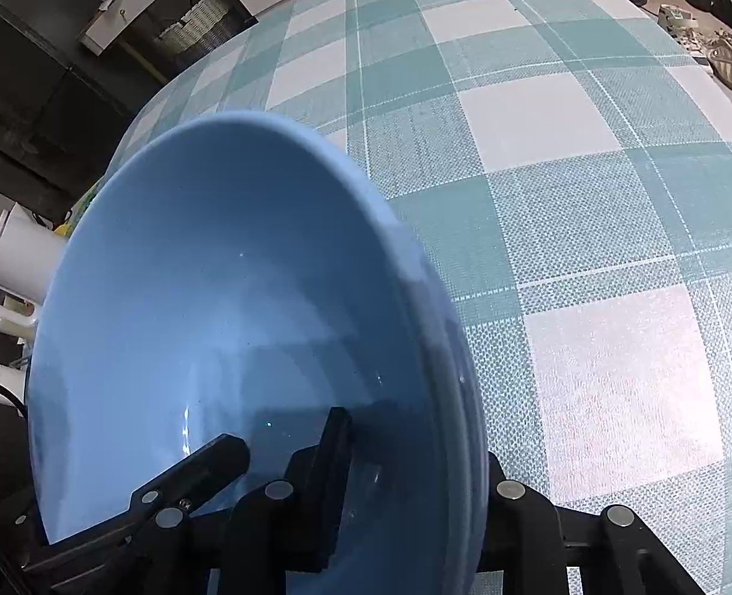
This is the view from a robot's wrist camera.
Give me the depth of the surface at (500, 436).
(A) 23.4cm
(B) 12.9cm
B
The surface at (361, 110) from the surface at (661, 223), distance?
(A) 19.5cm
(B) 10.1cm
A
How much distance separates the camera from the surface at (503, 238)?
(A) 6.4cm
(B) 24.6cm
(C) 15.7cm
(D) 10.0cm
C
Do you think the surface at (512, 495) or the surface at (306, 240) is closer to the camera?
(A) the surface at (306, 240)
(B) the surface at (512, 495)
B
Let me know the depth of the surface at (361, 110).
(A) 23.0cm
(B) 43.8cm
A
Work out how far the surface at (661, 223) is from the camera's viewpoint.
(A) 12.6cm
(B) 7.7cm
A
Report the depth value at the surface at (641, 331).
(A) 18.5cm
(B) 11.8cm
B
